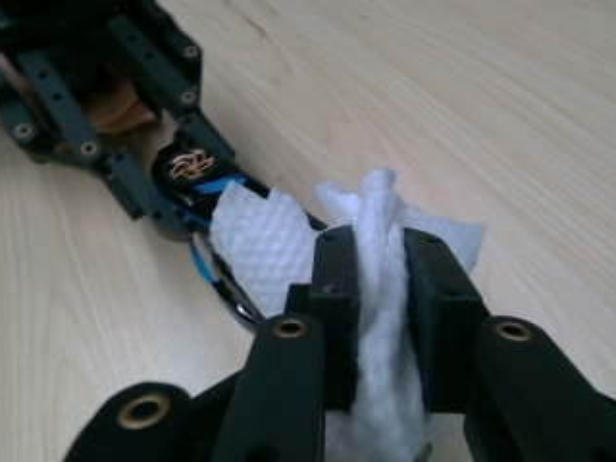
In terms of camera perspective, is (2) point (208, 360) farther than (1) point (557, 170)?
No

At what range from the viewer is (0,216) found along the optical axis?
253 millimetres

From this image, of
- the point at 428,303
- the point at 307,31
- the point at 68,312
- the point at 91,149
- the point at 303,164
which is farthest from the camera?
the point at 307,31

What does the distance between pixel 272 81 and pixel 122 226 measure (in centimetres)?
14.8

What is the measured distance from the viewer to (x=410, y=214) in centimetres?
10.7

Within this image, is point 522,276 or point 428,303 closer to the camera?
point 428,303

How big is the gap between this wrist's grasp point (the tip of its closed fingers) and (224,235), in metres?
0.041

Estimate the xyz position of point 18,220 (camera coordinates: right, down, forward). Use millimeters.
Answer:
(-166, -6, 249)

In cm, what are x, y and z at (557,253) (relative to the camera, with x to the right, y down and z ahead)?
(11.7, 1.0, 18.8)

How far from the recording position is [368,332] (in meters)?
0.082

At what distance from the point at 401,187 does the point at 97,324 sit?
16.5 cm

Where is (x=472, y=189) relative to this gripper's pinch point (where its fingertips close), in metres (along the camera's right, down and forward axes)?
(0.072, -0.029, 0.108)

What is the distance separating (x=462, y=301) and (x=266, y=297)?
1.91 inches

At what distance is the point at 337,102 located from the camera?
0.282 meters

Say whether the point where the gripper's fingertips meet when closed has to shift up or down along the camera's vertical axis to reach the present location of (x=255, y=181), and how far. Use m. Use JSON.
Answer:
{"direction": "up", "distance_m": 0.025}

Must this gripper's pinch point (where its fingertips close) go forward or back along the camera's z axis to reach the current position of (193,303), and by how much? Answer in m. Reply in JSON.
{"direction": "forward", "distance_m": 0.087}

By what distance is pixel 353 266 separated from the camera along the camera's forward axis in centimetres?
8.1

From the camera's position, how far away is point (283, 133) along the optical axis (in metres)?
0.268

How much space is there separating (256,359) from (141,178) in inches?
4.83

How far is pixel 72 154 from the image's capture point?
6.60 inches

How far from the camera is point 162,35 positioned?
18.6 cm

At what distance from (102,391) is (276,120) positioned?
0.601 feet

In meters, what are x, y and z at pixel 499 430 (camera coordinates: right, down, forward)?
(0.026, 0.027, 0.054)

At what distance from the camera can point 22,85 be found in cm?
17.1

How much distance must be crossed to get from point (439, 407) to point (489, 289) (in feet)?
0.402

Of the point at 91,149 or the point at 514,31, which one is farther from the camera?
the point at 514,31

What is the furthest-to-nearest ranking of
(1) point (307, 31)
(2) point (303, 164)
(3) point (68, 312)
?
(1) point (307, 31), (2) point (303, 164), (3) point (68, 312)
